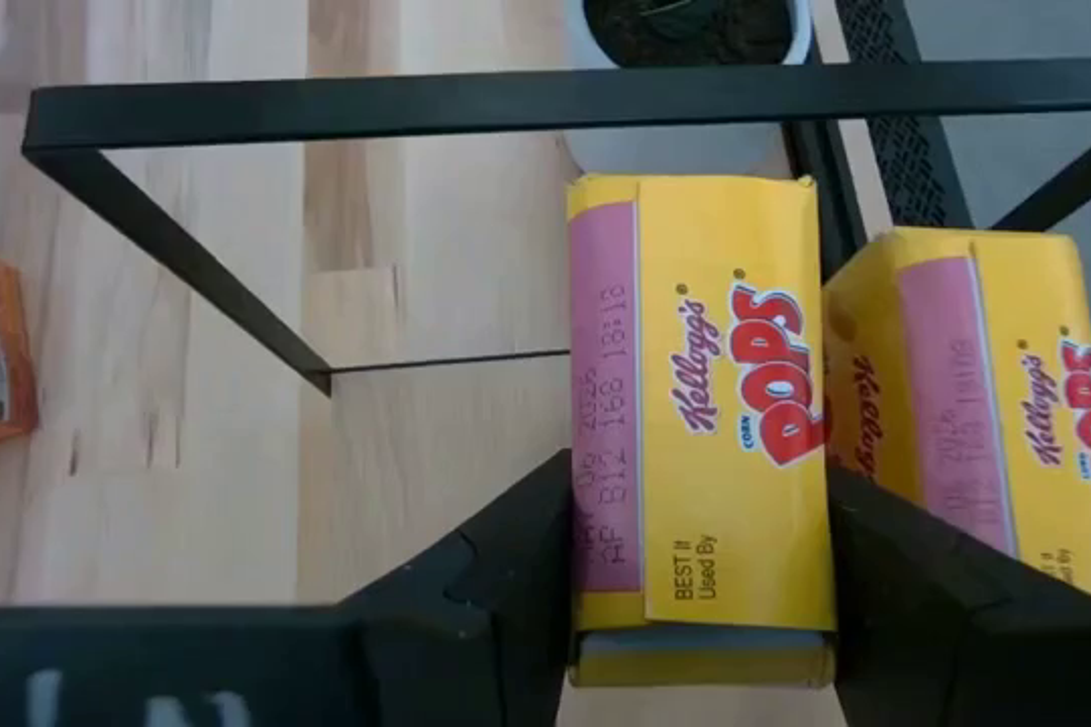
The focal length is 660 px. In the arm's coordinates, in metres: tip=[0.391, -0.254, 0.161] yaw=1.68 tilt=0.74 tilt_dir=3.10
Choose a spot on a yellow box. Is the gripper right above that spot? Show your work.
Yellow box: pixel (691, 433)
Where the gripper would land: (687, 476)
Gap right in the picture: about -0.005 m
Gap up in the picture: about 0.001 m
Picture right, in the arm's axes = (cos(yaw), sin(yaw)) = (cos(1.68), sin(1.68)) = (-0.109, 0.994)
Picture up, in the arm's axes = (-sin(yaw), cos(yaw)) = (-0.994, -0.109)
Move = gap right * picture right + gap up * picture up = -0.005 * (-0.109, 0.994) + 0.001 * (-0.994, -0.109) = (0.000, -0.005) m
Goal = tip + move = (0.391, -0.254) + (0.000, -0.005) = (0.391, -0.259) m
Length of the move = sqrt(0.000^2 + (-0.005)^2) = 0.005 m
Lined up (within 0.02 m)? 0.005 < 0.02, so yes
